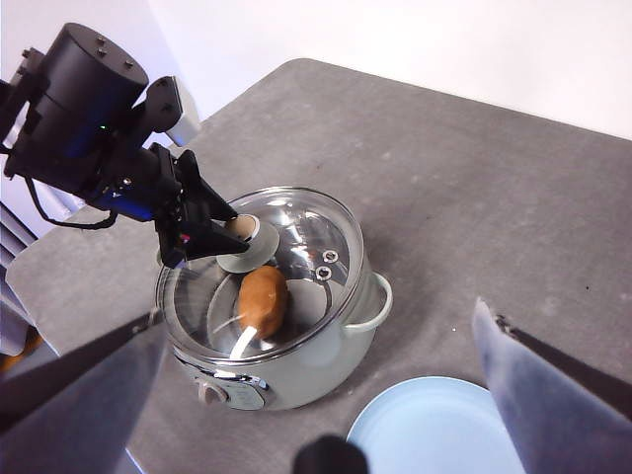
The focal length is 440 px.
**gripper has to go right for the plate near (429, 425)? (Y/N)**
Y

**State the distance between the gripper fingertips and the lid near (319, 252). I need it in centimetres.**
43.5 centimetres in a straight line.

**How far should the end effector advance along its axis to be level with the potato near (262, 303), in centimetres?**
32.2 centimetres.

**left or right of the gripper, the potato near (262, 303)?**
Left, that's it.

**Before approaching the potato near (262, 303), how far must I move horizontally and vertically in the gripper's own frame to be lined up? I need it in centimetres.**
Shift 6.8 centimetres to the left and 17.9 centimetres down.

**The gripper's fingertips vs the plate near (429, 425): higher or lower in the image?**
The gripper's fingertips are higher in the image.

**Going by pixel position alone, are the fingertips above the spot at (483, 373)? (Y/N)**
Y.

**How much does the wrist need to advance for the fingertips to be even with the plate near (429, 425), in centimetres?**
About 25.2 centimetres, forward only.

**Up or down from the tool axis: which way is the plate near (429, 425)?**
To aim directly at the plate near (429, 425), the end effector must shift, in its own frame, down.

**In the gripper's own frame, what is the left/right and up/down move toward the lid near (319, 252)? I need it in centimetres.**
The alignment correction needed for the lid near (319, 252) in the gripper's own frame is 0.5 centimetres to the left and 15.3 centimetres down.

